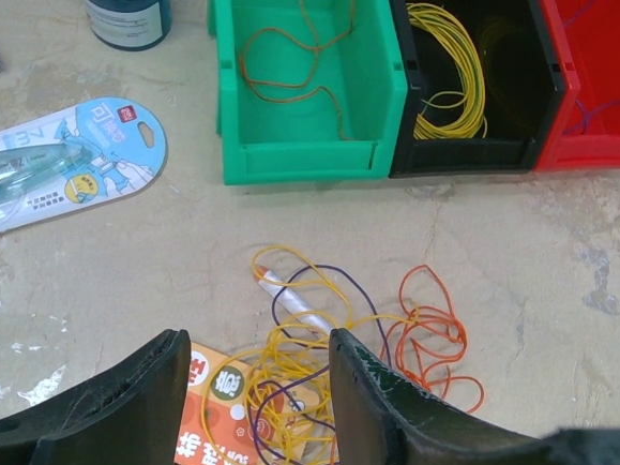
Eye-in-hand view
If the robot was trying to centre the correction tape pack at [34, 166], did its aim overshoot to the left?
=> No
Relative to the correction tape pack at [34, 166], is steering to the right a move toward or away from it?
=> Away from
